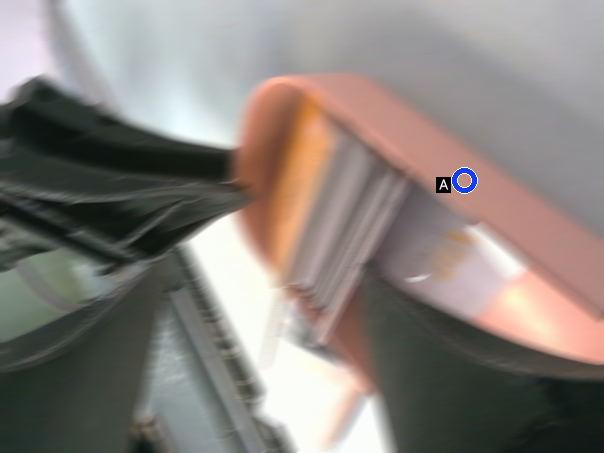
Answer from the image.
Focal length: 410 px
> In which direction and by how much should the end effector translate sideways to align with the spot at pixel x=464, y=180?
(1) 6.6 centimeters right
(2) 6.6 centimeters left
1
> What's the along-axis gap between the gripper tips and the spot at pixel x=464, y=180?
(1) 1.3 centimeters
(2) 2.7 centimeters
1
